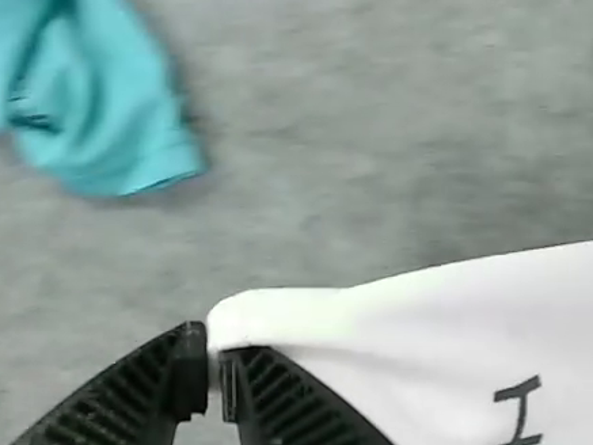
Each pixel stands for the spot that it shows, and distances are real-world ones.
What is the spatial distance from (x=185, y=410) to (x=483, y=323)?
2.82 inches

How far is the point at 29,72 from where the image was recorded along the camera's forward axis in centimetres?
21.8

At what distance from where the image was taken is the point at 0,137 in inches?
9.62

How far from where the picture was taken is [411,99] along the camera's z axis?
0.773ft

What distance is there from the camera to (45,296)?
243 millimetres

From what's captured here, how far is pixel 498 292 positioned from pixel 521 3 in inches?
5.28

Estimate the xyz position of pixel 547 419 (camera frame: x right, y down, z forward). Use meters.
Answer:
(0.059, 0.047, 0.153)

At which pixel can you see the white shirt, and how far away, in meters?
(464, 329), 0.145 meters

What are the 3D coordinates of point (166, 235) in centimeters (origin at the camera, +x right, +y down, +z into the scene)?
(-5.1, 0.5, 24.0)

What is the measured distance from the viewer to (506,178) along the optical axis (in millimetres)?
233

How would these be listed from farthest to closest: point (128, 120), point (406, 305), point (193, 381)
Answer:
point (128, 120), point (406, 305), point (193, 381)

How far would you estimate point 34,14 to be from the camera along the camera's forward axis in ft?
0.715

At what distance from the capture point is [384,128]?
0.774 feet

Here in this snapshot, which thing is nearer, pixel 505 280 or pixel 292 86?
pixel 505 280

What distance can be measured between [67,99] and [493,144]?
156mm

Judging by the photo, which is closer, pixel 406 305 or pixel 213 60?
pixel 406 305

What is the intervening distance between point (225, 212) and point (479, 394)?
4.80 inches

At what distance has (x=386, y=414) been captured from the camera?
14.4cm
